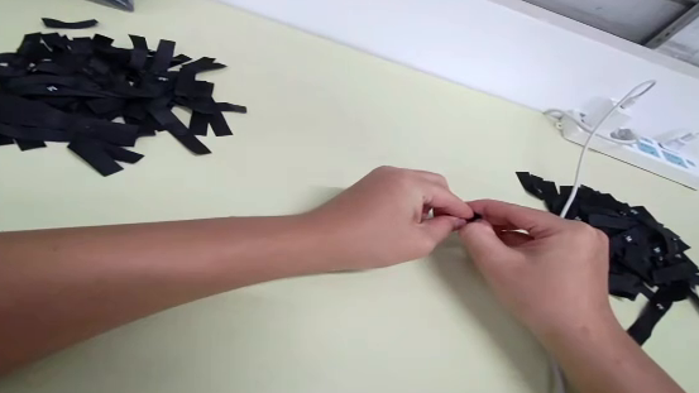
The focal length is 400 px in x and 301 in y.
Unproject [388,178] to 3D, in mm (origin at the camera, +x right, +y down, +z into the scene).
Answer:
(26, -17, 266)

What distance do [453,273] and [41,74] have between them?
0.387 m

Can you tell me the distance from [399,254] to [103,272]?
6.26 inches

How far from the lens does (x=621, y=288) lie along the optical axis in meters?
0.382

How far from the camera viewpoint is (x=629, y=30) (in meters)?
0.564

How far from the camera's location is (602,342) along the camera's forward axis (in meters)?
0.244

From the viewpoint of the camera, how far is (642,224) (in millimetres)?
385

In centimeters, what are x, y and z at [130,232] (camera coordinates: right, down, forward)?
(-10.0, 2.1, 19.0)

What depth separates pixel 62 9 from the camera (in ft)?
1.269

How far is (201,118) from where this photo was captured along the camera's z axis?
35.0 centimetres

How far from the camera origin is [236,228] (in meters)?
0.215

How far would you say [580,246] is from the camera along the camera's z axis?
257 mm

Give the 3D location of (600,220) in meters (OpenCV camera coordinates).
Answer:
(0.233, 0.028, 0.383)

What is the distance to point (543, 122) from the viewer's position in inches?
21.94

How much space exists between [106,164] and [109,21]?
0.259m

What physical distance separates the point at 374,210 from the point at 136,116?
22.6cm
